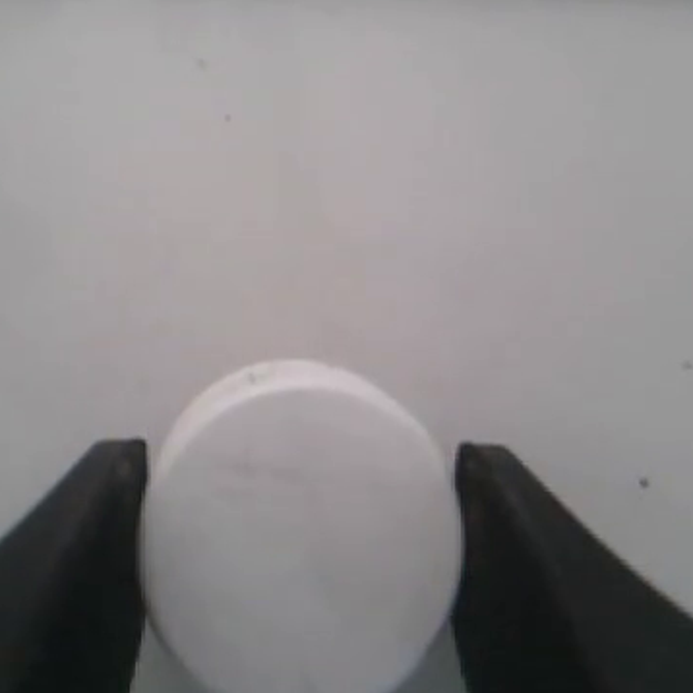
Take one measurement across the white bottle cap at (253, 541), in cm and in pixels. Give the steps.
Real size ≈ 3.3 cm
Endpoints: (142, 541), (459, 541)
Size in pixels = 459 − 142 = 317 px
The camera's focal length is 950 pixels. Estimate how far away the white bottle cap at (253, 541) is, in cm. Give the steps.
Depth = focal length × real size ÷ size in pixels = 950 × 3.3 ÷ 317 = 9.9 cm
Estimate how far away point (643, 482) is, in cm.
13.3
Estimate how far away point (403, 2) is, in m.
0.140
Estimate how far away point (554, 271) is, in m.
0.135
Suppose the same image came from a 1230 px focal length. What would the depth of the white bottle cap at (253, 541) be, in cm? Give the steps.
Depth = focal length × real size ÷ size in pixels = 1230 × 3.3 ÷ 317 = 12.8 cm
